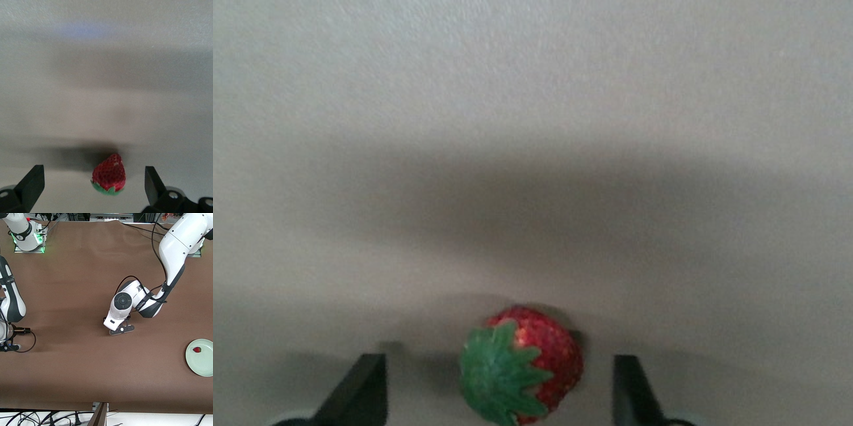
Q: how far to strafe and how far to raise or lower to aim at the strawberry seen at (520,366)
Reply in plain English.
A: Adjust 0.007 meters to the right and 0.016 meters up.
